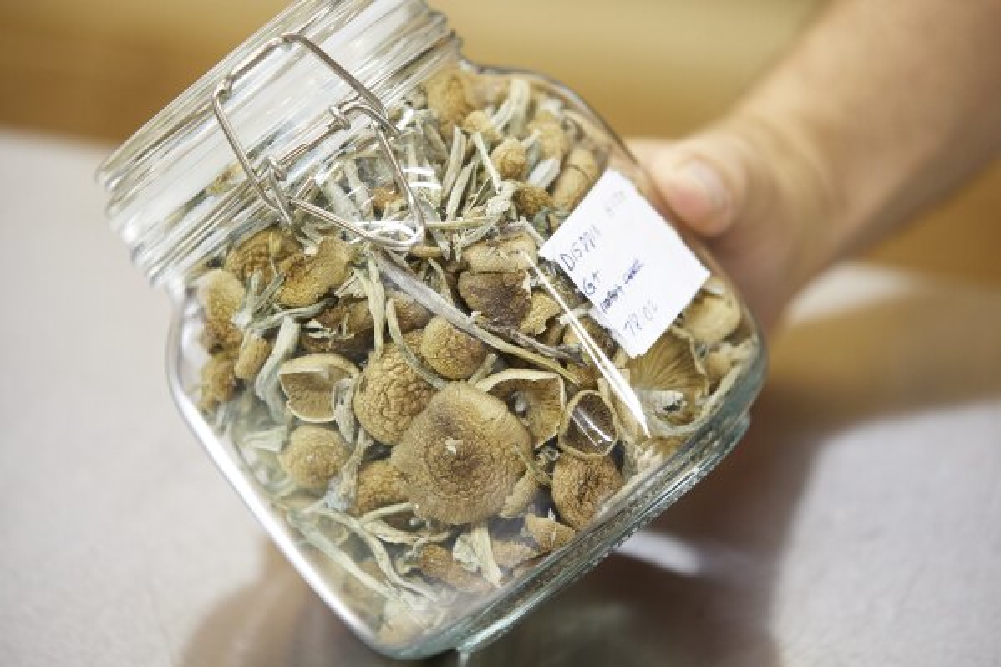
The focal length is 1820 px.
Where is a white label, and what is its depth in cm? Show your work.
Position in the image: (625, 263)
Edge pixels: (587, 194), (665, 330)
Span in pixels = sqrt((665 - 587)**2 + (330 - 194)**2) = 157 px
Real span ~ 3.4 cm
Depth = focal length * real span / span in pixels = 1820 * 3.4 / 157 = 39.4 cm
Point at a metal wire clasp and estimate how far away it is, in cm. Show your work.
Position in the image: (336, 124)
Edge pixels: (236, 66), (415, 243)
Span in pixels = sqrt((415 - 236)**2 + (243 - 66)**2) = 252 px
Real span ~ 5.3 cm
Depth = focal length * real span / span in pixels = 1820 * 5.3 / 252 = 38.3 cm
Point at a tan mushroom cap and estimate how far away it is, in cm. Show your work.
Position in the image: (462, 455)
Edge pixels: (430, 517), (493, 397)
Span in pixels = sqrt((493 - 430)**2 + (517 - 397)**2) = 136 px
Real span ~ 2.8 cm
Depth = focal length * real span / span in pixels = 1820 * 2.8 / 136 = 37.5 cm
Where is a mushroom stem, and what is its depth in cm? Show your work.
Position in the image: (462, 318)
Edge pixels: (376, 259), (575, 385)
Span in pixels = sqrt((575 - 376)**2 + (385 - 259)**2) = 236 px
Real span ~ 4.9 cm
Depth = focal length * real span / span in pixels = 1820 * 4.9 / 236 = 37.8 cm
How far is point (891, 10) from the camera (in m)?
0.581
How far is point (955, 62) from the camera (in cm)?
57.4
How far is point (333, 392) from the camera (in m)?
0.386
